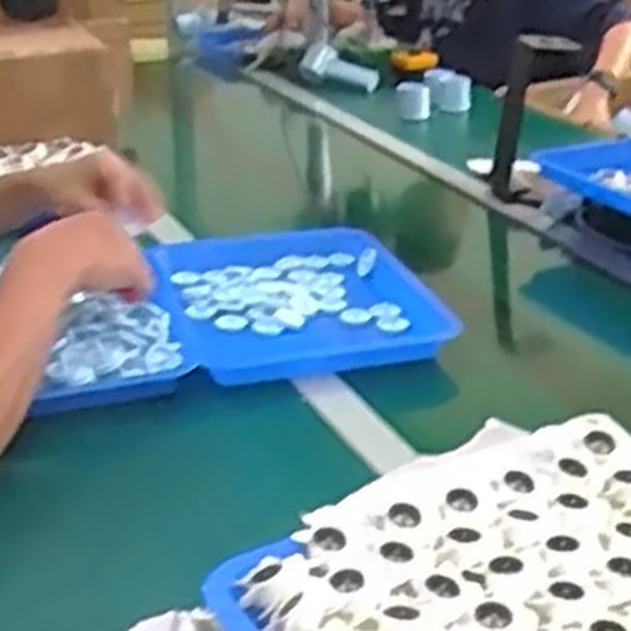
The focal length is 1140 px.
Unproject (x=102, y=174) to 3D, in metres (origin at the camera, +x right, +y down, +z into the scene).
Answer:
(-0.222, -0.147, 1.212)

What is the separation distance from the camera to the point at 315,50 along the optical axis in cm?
230.5

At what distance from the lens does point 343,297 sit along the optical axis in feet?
4.042

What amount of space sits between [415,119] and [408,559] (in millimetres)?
1395

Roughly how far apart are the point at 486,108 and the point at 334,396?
120.4 cm

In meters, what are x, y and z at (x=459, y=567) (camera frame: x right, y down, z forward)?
(0.085, 0.148, 0.667)

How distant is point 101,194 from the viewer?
121.3cm

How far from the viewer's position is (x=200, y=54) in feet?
8.649

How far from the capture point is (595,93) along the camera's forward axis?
91.48 inches

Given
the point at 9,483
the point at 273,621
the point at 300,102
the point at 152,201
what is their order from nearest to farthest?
the point at 273,621 → the point at 9,483 → the point at 152,201 → the point at 300,102

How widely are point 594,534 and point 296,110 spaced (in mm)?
1715

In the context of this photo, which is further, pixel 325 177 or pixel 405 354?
pixel 325 177

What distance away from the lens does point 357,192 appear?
91.34 inches

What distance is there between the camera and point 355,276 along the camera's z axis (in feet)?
4.165

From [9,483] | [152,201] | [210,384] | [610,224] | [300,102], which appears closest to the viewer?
[9,483]

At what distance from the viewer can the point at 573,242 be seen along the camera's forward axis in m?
1.465

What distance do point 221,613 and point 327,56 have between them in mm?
1708

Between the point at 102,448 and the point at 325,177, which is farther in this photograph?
the point at 325,177

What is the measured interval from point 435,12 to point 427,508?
2127mm

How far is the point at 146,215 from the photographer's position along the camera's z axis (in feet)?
3.907

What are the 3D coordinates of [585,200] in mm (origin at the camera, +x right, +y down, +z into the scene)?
(345, -148, 1444)

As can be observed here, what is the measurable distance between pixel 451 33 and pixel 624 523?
2065 mm

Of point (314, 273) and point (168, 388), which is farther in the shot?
point (314, 273)
